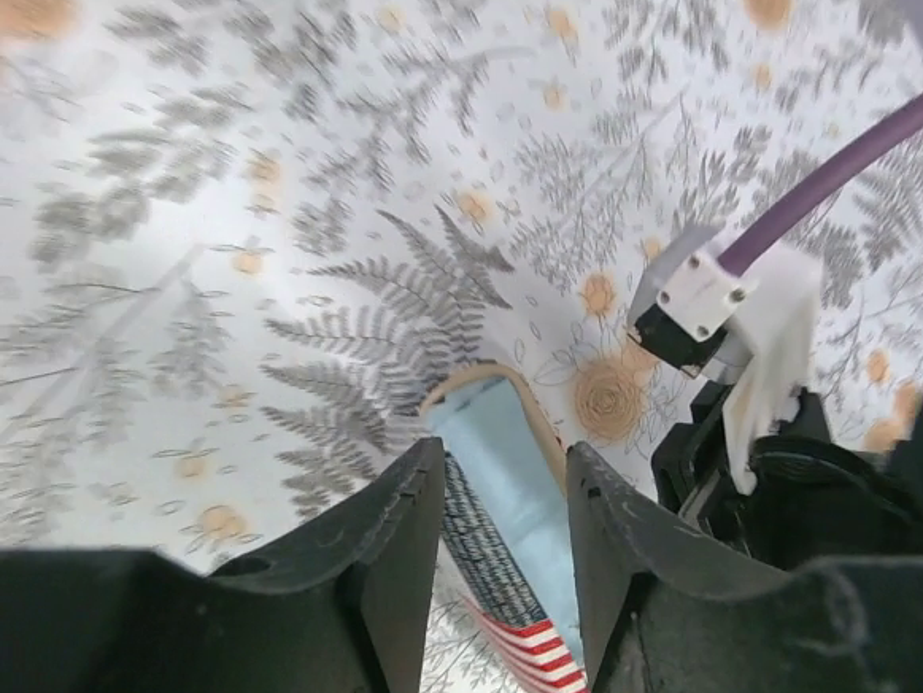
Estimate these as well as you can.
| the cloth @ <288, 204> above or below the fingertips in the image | above |
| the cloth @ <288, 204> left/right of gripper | left |
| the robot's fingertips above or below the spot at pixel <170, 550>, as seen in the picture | above |
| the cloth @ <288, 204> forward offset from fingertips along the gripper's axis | 0.150 meters |
